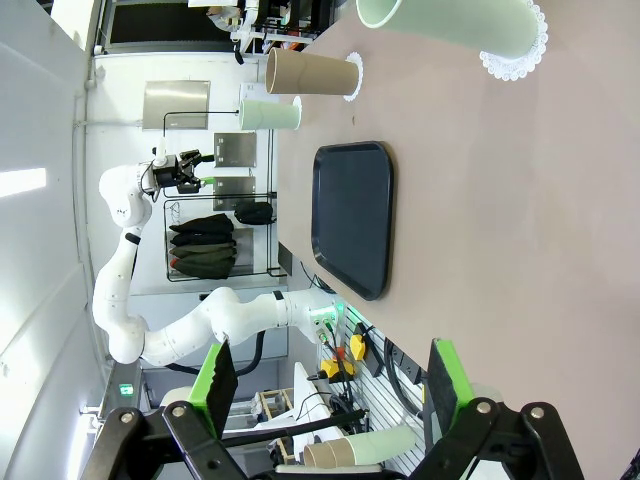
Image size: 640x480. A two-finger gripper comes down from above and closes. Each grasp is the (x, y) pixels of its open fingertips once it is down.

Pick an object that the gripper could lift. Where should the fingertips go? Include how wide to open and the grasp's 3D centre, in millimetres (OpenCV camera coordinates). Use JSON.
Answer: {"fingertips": [[370, 304], [371, 284]], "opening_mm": 35, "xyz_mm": [85, 70, 614]}

